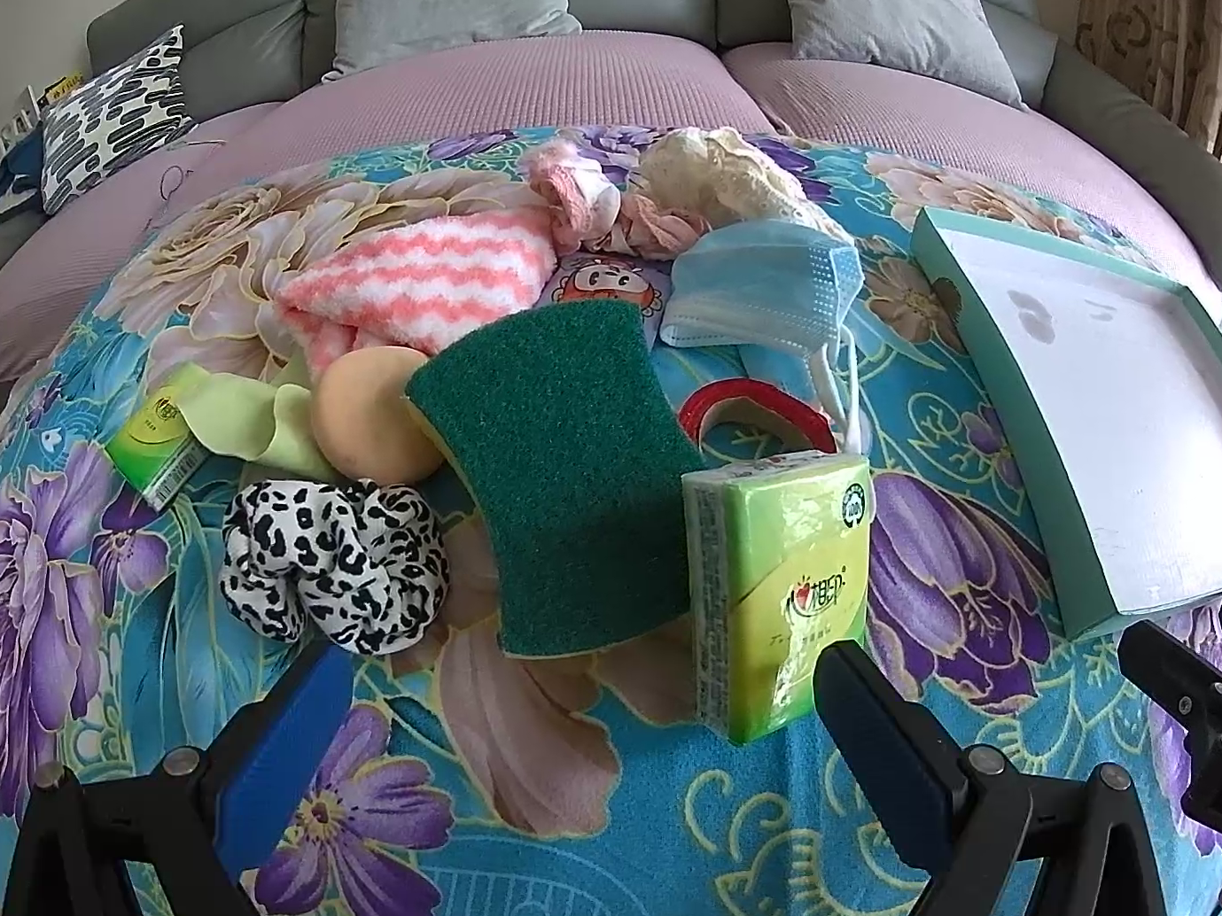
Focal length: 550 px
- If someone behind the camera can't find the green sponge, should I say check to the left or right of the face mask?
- Left
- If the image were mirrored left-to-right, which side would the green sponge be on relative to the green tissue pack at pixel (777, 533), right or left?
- Right
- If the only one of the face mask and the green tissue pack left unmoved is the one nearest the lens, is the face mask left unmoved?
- No
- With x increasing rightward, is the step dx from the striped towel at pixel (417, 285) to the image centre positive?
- Yes
